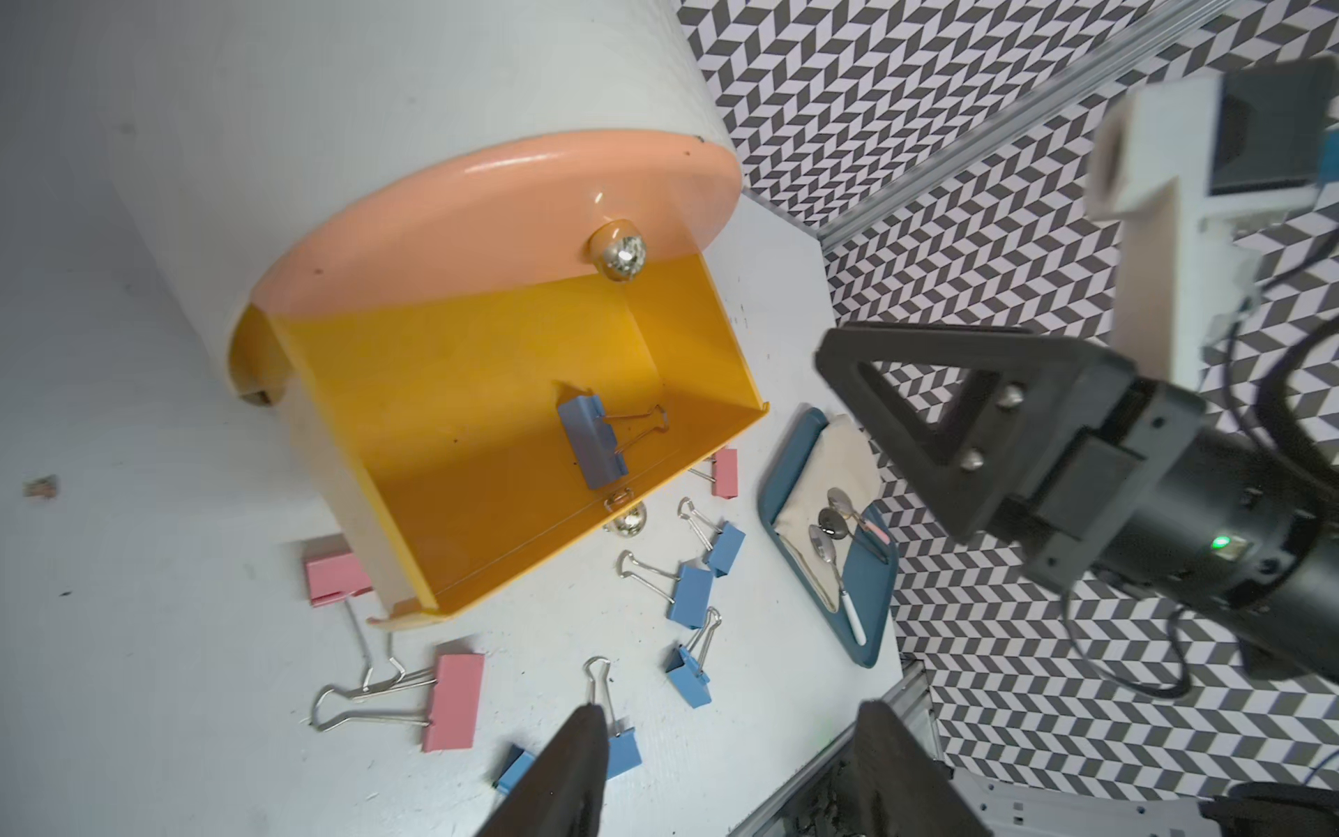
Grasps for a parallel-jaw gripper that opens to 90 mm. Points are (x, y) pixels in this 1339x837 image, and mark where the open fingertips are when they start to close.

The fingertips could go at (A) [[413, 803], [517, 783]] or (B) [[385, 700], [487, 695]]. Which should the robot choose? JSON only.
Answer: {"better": "B", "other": "misses"}

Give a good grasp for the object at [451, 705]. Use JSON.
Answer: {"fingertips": [[381, 707], [489, 693]]}

